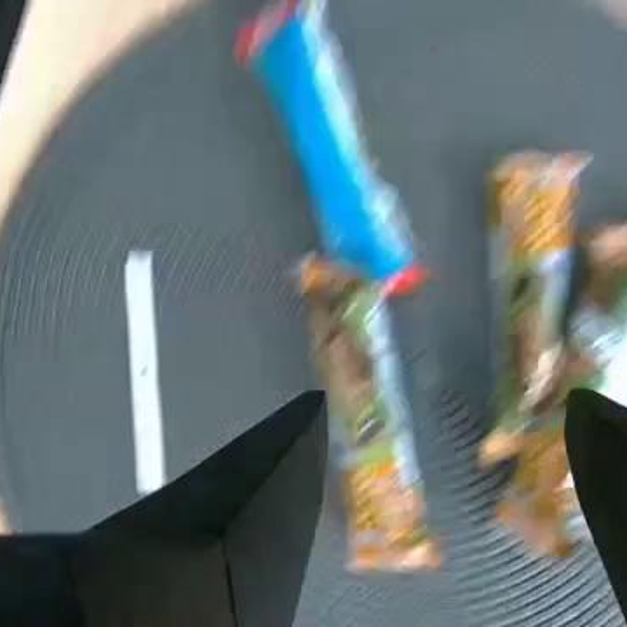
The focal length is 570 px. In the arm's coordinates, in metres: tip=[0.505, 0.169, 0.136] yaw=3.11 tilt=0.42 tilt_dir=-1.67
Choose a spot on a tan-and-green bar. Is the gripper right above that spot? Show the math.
Tan-and-green bar: pixel (371, 427)
Where the gripper would land: (407, 375)
Gap right in the picture: about -0.014 m
Gap up in the picture: about -0.018 m
Picture right, in the arm's axes = (cos(yaw), sin(yaw)) = (cos(3.11), sin(3.11)) = (-1.000, 0.032)
Picture up, in the arm's axes = (-sin(yaw), cos(yaw)) = (-0.032, -1.000)
Move = gap right * picture right + gap up * picture up = -0.014 * (-1.000, 0.032) + (-0.018) * (-0.032, -1.000) = (0.015, 0.018) m
Target = tip + move = (0.505, 0.169) + (0.015, 0.018) = (0.520, 0.187) m
Distance to move = sqrt(0.015^2 + 0.018^2) = 0.023 m
Lined up (within 0.02 m)? 0.023 >= 0.02, so no
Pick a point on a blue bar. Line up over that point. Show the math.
Blue bar: pixel (333, 157)
Where the gripper would land: (407, 375)
Gap right in the picture: about -0.031 m
Gap up in the picture: about 0.084 m
Picture right, in the arm's axes = (cos(yaw), sin(yaw)) = (cos(3.11), sin(3.11)) = (-1.000, 0.032)
Picture up, in the arm's axes = (-sin(yaw), cos(yaw)) = (-0.032, -1.000)
Move = gap right * picture right + gap up * picture up = -0.031 * (-1.000, 0.032) + 0.084 * (-0.032, -1.000) = (0.028, -0.085) m
Target = tip + move = (0.505, 0.169) + (0.028, -0.085) = (0.533, 0.084) m
Distance to move = sqrt(0.028^2 + (-0.085)^2) = 0.089 m
Lined up before moving (within 0.02 m)? 0.089 >= 0.02, so no
